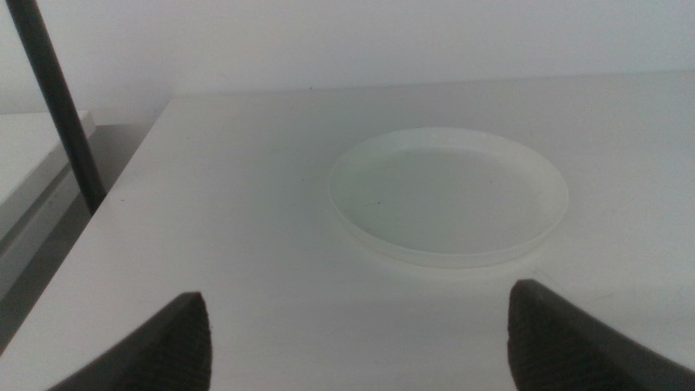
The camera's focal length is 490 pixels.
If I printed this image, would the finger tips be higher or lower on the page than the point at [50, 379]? In the image, the finger tips appear higher than the point at [50, 379].
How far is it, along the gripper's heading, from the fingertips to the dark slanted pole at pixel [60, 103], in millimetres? Still 309 millimetres.
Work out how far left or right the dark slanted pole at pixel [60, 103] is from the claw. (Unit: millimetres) Probably 239 millimetres to the left.
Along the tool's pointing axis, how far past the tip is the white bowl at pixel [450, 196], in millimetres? 277 millimetres ahead.
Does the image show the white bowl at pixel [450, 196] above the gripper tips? Yes.
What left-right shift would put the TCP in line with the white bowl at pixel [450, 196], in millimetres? From here, 81 millimetres to the right.
